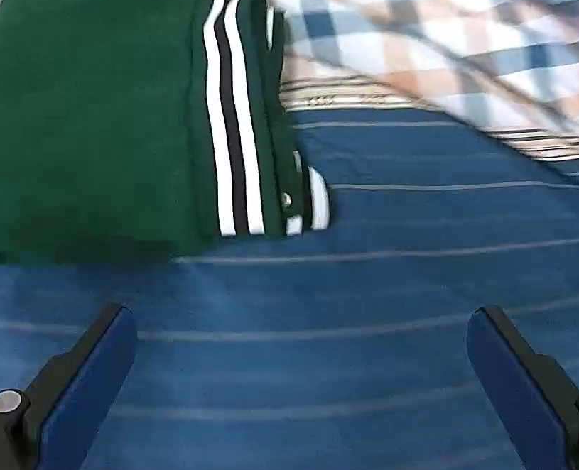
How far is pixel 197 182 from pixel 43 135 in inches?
4.74

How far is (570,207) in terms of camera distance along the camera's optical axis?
34.2 centimetres

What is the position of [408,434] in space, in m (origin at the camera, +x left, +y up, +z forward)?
(-0.085, -0.148, 0.291)

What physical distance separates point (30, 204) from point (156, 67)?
0.130 meters

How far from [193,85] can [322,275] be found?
0.168m

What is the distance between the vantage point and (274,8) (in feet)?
1.094

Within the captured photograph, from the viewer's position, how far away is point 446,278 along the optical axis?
0.326 m

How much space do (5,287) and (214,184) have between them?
207 millimetres

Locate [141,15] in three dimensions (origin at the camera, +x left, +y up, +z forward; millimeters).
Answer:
(114, 164, 292)

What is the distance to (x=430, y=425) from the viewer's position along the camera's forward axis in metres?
0.292

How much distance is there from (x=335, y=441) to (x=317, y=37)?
317 millimetres

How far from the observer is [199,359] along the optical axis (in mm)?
312

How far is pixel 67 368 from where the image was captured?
8.5cm

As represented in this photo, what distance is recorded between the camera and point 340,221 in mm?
334

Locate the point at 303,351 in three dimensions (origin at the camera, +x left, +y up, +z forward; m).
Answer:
(-0.010, -0.087, 0.320)

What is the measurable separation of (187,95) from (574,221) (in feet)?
1.124

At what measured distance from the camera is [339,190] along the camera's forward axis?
0.337 m

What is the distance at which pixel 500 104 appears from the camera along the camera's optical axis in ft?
1.091
